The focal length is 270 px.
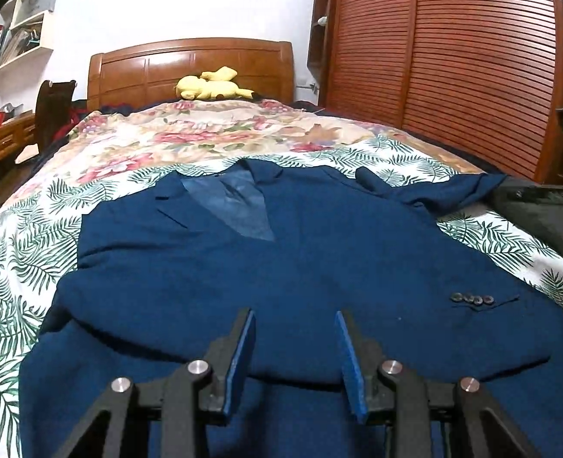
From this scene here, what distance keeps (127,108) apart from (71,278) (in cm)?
150.6

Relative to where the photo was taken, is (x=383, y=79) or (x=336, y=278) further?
(x=383, y=79)

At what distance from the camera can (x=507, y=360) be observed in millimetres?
131

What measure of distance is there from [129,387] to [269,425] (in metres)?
0.08

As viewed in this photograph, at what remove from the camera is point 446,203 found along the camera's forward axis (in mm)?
372

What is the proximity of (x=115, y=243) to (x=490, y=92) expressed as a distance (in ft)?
3.53

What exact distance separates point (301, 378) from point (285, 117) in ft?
3.98

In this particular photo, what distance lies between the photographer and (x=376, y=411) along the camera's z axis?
0.188 ft

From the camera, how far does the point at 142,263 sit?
0.23m

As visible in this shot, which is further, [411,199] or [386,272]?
[411,199]

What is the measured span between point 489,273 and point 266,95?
1825 mm

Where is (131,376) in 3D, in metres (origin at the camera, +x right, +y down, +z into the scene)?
(-0.094, 0.088, 0.126)

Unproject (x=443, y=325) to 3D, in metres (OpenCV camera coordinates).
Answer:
(0.132, 0.077, 0.178)

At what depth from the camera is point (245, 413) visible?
4.59 inches

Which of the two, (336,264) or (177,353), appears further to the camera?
(336,264)

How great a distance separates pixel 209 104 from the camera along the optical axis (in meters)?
1.36

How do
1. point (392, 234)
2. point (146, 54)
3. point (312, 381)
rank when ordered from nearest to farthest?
point (312, 381)
point (392, 234)
point (146, 54)

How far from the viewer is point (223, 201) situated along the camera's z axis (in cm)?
38.2

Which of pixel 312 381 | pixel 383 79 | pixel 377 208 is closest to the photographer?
pixel 312 381

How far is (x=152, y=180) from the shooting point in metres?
0.47

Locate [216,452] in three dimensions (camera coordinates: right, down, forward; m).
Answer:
(-0.034, 0.108, 0.094)

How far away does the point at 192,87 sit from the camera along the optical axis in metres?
1.36
